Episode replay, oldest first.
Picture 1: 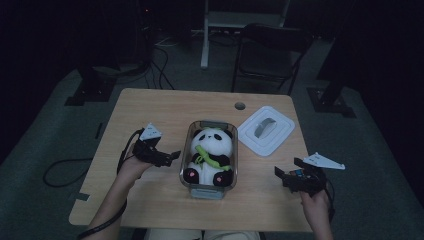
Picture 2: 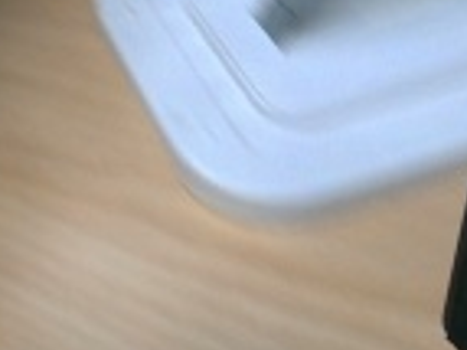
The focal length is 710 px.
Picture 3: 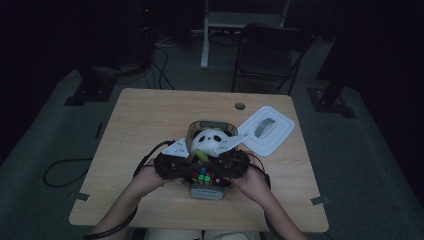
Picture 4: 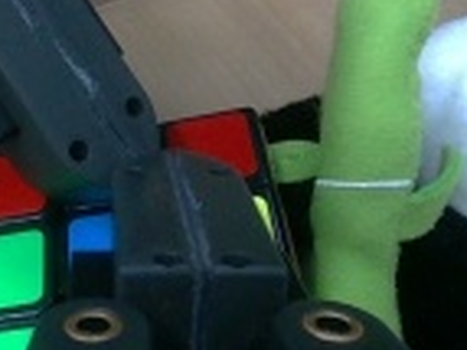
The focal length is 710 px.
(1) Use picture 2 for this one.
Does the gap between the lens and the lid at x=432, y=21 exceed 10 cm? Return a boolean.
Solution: True
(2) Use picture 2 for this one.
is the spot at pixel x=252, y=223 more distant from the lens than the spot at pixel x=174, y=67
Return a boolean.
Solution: False
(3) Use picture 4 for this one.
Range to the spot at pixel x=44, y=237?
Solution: Roughly 9.6 cm.
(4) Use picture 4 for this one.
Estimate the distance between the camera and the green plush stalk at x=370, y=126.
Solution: Roughly 13.2 cm.
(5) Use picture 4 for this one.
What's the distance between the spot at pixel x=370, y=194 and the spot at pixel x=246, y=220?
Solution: Roughly 5.3 cm.
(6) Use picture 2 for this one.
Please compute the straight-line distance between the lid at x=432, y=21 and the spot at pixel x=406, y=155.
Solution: Roughly 8.1 cm.
